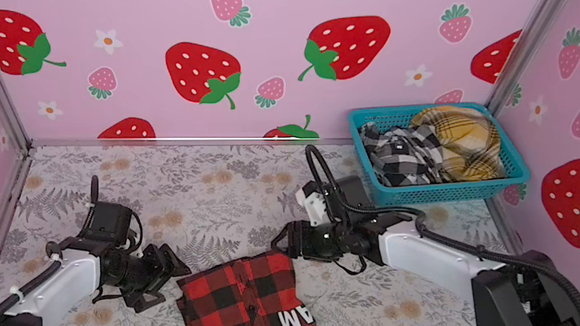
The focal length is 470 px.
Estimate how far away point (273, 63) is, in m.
1.101
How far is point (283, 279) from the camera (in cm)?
93.5
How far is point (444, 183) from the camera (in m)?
1.076
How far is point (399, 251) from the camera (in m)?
0.646
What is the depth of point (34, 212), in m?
1.097
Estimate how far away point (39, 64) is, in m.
1.087
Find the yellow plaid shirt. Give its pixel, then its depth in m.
(470, 142), 1.086 m
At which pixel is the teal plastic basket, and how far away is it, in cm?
(460, 150), 110.0 cm
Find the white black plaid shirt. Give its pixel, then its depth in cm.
(415, 146), 110.1 cm
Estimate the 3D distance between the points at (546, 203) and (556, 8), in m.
0.399
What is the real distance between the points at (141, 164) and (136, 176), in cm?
4.9
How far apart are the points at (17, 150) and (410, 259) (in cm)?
101.8
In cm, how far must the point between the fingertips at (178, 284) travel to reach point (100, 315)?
17.4
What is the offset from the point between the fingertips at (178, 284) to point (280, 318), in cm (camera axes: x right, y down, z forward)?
19.3, 6.0, -1.4
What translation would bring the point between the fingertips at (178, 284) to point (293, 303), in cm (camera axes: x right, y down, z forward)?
21.8, 3.5, -0.4
